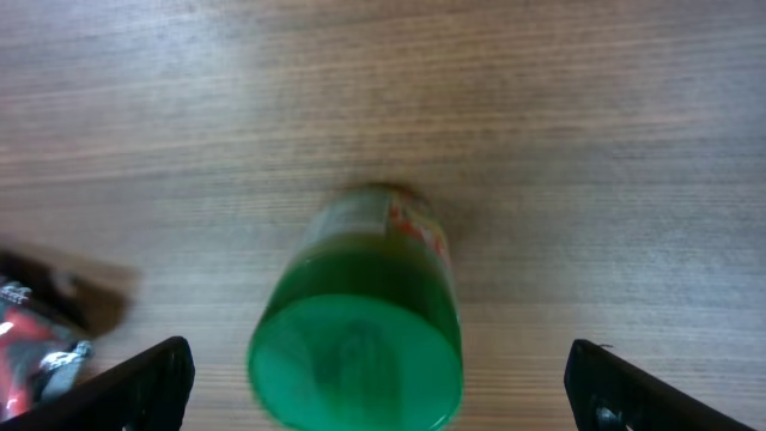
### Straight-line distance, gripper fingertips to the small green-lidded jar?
9 millimeters

